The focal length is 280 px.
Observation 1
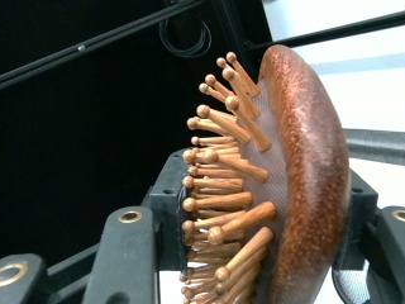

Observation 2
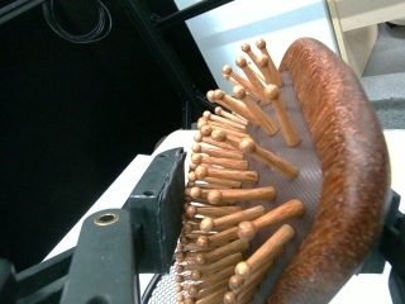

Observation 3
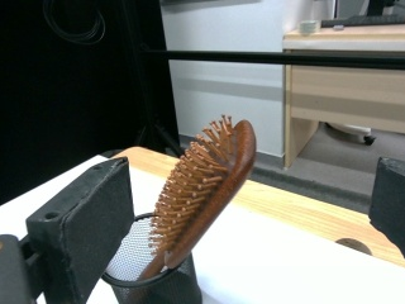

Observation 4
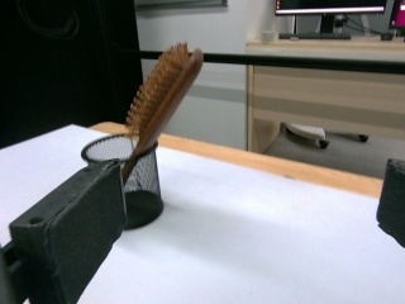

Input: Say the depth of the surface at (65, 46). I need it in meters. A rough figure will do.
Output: 1.49
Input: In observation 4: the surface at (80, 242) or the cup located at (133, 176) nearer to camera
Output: surface at (80, 242)
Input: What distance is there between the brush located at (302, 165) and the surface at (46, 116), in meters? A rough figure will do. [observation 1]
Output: 1.20
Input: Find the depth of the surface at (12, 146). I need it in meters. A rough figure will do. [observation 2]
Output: 1.11
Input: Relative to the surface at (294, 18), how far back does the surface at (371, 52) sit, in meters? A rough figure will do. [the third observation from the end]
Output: 0.28
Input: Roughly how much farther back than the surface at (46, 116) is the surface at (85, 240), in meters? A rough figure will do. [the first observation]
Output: 0.17
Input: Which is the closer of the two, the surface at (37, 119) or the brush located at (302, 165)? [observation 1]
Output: brush located at (302, 165)
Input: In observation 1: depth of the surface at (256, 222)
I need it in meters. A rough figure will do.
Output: 0.08
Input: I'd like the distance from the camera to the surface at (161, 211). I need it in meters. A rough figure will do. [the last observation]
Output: 0.38
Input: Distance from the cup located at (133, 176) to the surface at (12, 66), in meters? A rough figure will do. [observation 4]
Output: 1.33
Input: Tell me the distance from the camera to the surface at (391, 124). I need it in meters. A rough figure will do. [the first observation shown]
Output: 1.32
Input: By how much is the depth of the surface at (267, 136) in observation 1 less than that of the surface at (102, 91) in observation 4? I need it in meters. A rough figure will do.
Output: 1.57
